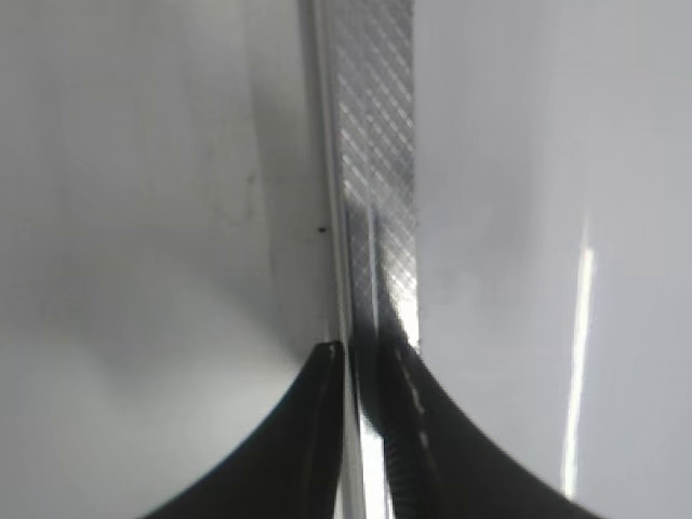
- Tell me the distance from the viewpoint to pixel (217, 331). I need it in cm.
- 11.7 centimetres
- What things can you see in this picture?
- A textured silvery strip between pale smooth surfaces, a thin bright white line on the right, and dark gripper fingers at the bottom.
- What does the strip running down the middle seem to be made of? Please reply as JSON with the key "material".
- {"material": "metal"}
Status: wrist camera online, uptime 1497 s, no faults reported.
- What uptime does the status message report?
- 1497 s
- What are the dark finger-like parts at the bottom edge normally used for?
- Gripping and picking up objects
